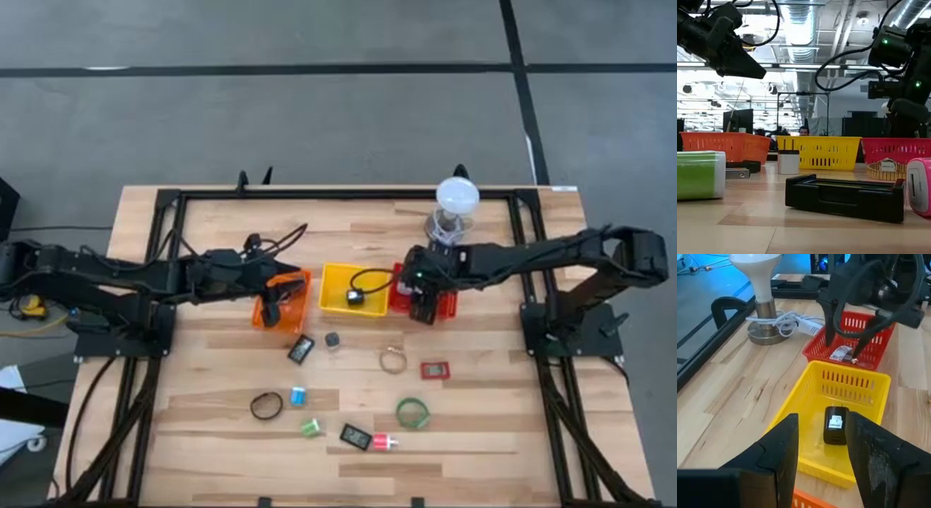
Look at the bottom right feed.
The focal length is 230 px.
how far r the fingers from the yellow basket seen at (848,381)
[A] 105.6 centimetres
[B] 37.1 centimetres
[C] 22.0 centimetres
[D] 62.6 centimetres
C
